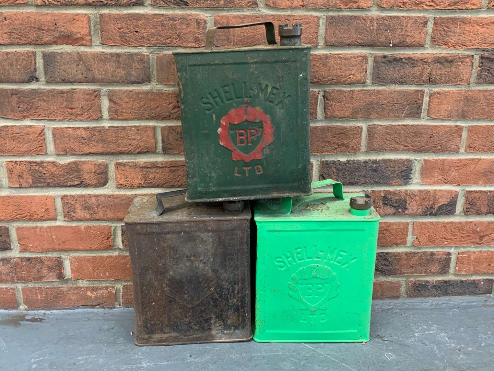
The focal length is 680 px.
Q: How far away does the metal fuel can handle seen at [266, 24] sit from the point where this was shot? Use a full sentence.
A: The z-distance from the camera to the metal fuel can handle seen at [266, 24] is 1.28 meters.
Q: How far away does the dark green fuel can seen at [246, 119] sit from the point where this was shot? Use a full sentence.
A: The z-distance from the camera to the dark green fuel can seen at [246, 119] is 1.24 meters.
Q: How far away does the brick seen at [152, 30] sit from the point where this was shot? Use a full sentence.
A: The z-distance from the camera to the brick seen at [152, 30] is 1.35 meters.
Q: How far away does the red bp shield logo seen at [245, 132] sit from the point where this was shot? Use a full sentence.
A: The z-distance from the camera to the red bp shield logo seen at [245, 132] is 1.25 meters.
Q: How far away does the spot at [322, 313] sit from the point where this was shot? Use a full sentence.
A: The z-distance from the camera to the spot at [322, 313] is 1.37 meters.
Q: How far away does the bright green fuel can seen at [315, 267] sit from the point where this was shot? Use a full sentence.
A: The z-distance from the camera to the bright green fuel can seen at [315, 267] is 1.35 meters.
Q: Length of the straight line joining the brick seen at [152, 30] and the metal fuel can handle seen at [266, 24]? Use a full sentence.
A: In the real scene, the brick seen at [152, 30] and the metal fuel can handle seen at [266, 24] are separated by 0.24 meters, point to point.
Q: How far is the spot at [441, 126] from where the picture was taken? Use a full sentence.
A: In this image, the depth of the spot at [441, 126] is roughly 1.43 meters.
